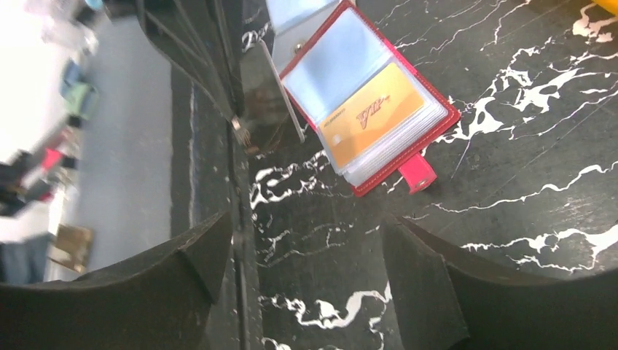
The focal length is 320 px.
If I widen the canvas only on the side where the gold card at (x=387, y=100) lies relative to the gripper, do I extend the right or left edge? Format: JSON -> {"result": "right"}
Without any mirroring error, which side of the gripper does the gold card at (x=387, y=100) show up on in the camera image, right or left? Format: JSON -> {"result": "right"}
